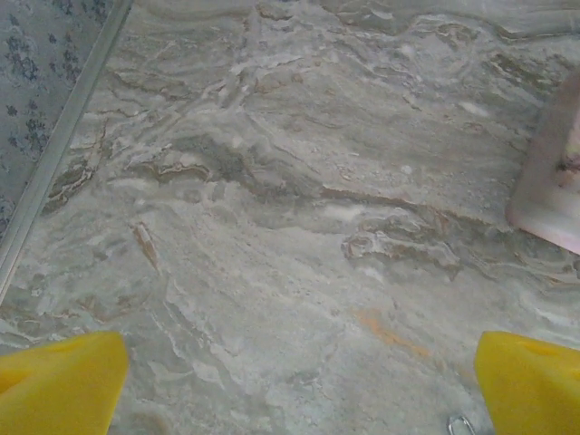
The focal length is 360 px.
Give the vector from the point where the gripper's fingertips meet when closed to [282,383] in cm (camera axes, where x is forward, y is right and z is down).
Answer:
(18.5, -1.1, 9.5)

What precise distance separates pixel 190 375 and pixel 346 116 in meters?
0.294

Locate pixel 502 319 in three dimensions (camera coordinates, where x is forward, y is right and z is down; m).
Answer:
(0.293, 0.173, 0.084)

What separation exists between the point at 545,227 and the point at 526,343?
28.0 centimetres

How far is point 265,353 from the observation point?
287 mm

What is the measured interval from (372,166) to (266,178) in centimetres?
10.7

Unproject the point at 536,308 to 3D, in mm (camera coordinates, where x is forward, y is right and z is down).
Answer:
(296, 204, 76)

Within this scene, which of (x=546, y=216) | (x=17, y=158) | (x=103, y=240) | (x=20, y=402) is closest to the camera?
(x=20, y=402)

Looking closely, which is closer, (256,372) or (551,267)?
(256,372)

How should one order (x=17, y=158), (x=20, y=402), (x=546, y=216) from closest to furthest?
1. (x=20, y=402)
2. (x=546, y=216)
3. (x=17, y=158)

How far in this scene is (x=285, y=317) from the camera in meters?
0.299

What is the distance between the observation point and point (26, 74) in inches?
15.92

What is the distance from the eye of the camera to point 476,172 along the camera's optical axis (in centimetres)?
35.4

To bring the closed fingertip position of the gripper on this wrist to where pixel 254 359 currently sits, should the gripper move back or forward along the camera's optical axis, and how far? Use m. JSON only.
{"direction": "forward", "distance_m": 0.193}

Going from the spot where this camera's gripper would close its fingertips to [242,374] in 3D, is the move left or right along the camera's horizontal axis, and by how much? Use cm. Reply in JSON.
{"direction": "left", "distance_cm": 4.3}

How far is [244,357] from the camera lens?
11.27 inches

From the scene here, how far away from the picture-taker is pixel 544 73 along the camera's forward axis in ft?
1.333

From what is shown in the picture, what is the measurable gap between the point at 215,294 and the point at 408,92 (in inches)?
11.81

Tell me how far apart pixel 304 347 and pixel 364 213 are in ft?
0.439

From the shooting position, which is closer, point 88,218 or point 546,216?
point 546,216

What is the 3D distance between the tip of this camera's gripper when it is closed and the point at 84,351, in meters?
0.051

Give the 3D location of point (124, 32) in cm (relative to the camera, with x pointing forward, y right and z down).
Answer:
(45.4, -21.9, -24.0)

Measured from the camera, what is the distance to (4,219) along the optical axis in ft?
1.234

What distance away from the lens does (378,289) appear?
0.307 meters

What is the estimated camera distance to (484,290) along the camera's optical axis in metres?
0.304

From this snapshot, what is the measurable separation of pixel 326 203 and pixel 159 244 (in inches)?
6.34

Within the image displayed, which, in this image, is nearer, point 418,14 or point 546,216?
point 546,216
